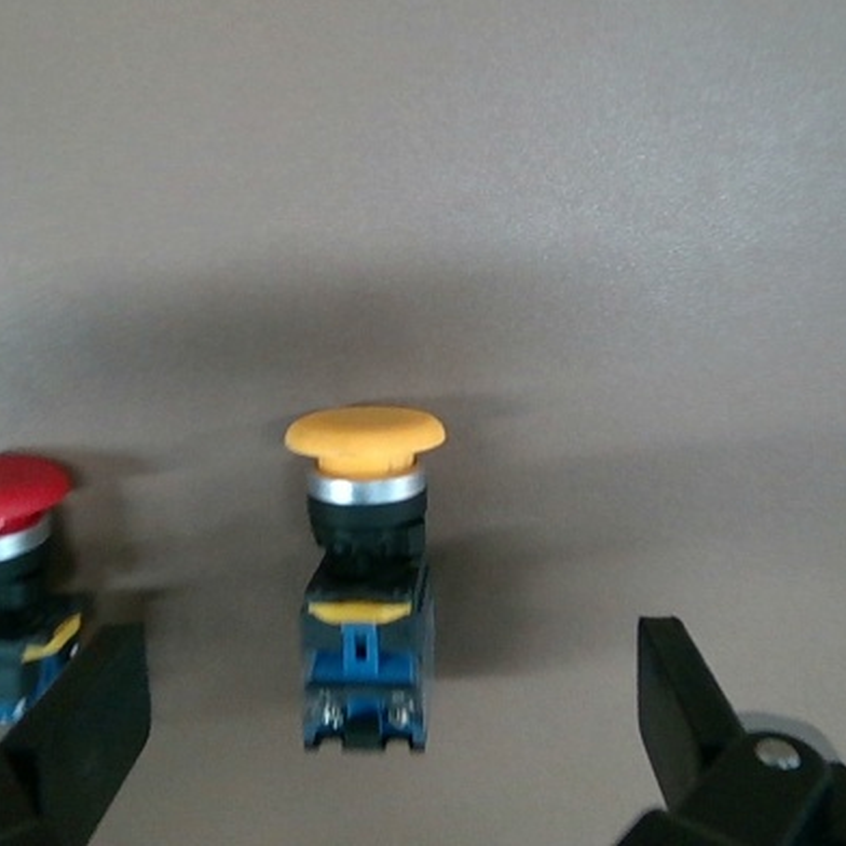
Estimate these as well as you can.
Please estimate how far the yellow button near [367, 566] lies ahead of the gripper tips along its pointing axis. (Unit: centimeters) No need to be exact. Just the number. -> 4
